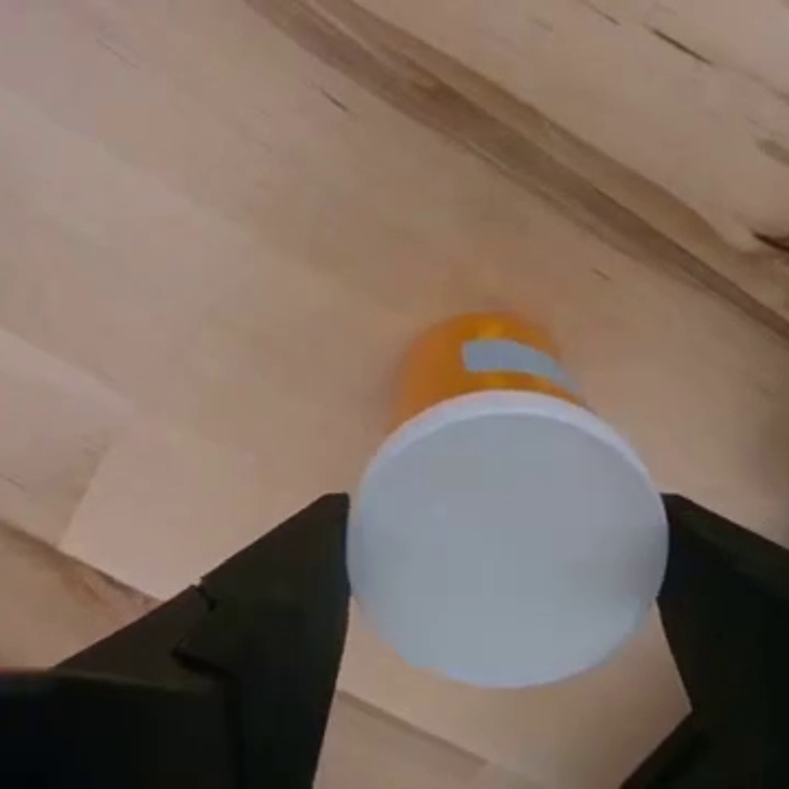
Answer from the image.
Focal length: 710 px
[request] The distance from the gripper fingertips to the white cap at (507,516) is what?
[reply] 1.7 centimetres
